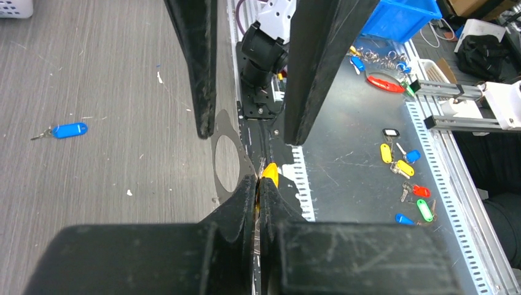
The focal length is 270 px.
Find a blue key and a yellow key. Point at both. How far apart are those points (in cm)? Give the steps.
Blue key: at (75, 129), depth ~ 43.5 cm
Yellow key: at (402, 165), depth ~ 60.7 cm
Offset in the image plane ~ 63.7 cm
Depth offset = 60.7 - 43.5 = 17.2 cm
Distance = sqrt(offset in the image plane**2 + depth offset**2) = sqrt(63.7**2 + 17.2**2) = 66.0 cm
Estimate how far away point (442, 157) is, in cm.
66.6
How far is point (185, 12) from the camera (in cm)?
7.3
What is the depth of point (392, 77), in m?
0.726
